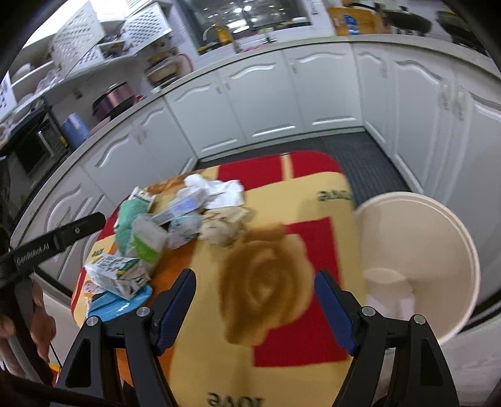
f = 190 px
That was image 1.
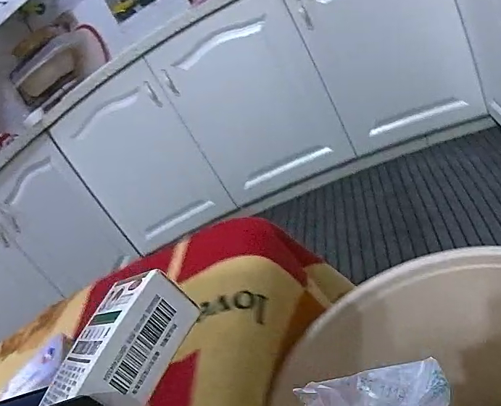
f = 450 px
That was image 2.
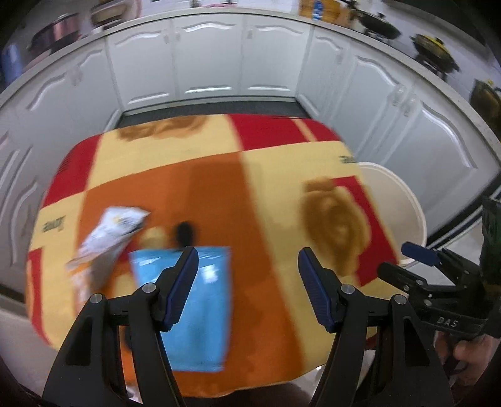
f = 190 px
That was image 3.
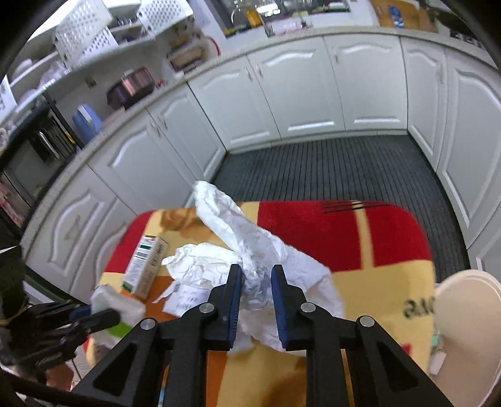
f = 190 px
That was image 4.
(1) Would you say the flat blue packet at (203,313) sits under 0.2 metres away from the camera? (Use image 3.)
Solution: Yes
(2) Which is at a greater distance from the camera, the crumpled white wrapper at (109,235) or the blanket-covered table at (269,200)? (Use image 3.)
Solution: blanket-covered table
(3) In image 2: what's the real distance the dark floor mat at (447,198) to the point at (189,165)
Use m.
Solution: 0.869
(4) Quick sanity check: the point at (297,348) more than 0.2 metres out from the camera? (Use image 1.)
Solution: No
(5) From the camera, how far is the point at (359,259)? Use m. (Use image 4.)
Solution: 0.175
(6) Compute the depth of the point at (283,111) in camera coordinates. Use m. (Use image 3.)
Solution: 1.316
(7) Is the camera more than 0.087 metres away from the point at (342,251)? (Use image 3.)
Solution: Yes
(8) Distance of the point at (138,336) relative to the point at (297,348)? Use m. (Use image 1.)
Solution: 0.135
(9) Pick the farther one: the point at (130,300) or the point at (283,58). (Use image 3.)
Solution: point at (283,58)
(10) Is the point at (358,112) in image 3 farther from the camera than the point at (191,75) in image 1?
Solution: No
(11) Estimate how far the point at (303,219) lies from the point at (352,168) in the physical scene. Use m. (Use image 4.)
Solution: 0.912
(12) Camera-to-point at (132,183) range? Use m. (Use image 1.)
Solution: 0.891
